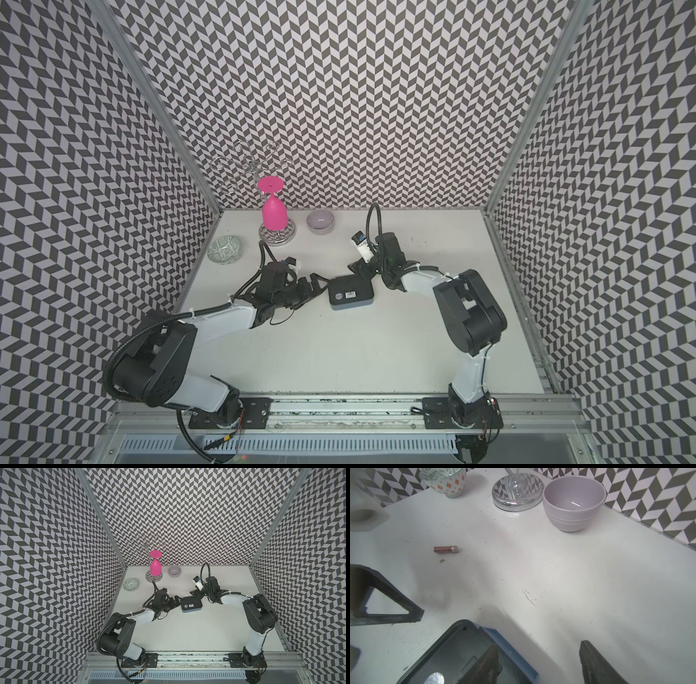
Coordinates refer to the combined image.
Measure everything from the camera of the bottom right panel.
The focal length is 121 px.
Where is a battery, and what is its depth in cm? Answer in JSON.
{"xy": [445, 549], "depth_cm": 27.3}
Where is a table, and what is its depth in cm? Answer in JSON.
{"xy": [593, 580], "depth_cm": 22.6}
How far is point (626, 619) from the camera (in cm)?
18.9
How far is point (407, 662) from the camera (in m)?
0.18
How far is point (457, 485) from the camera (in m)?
0.37
